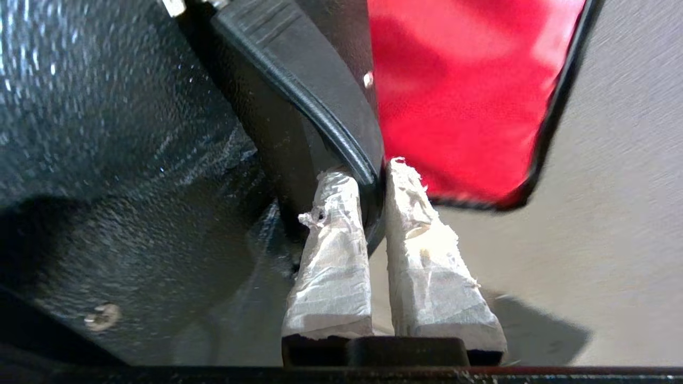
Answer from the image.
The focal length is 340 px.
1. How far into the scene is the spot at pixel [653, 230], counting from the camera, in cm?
24.7 cm
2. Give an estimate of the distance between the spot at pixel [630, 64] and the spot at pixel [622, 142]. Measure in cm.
5.2 cm
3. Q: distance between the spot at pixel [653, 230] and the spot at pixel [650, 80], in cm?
11.5 cm
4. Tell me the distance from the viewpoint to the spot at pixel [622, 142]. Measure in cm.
22.3 cm
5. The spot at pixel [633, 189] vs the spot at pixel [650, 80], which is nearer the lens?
the spot at pixel [650, 80]
